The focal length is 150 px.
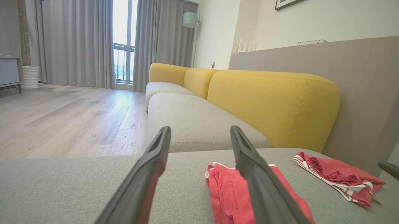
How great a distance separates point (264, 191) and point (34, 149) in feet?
4.505

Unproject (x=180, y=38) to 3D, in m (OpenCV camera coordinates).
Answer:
(-0.418, -1.799, 3.389)

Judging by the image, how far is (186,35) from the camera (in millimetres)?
3396

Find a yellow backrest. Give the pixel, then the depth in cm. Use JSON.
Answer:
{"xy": [274, 106], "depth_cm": 80.4}

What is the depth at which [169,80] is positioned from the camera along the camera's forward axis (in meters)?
2.710

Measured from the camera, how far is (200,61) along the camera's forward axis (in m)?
2.993

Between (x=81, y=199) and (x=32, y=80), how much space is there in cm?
315.7

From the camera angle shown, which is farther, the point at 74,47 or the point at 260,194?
the point at 74,47

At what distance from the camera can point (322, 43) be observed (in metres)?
0.880

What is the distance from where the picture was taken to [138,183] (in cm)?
6.4

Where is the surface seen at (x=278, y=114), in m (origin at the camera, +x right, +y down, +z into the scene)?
(0.401, -0.020, 0.772)

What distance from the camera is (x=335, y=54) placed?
80.9 centimetres

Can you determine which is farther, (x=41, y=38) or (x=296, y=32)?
(x=41, y=38)

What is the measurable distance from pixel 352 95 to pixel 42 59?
427.2cm

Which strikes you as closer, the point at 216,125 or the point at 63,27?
the point at 216,125

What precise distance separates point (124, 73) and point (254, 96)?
3291 mm

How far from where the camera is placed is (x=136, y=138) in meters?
1.263

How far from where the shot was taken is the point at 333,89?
721 mm
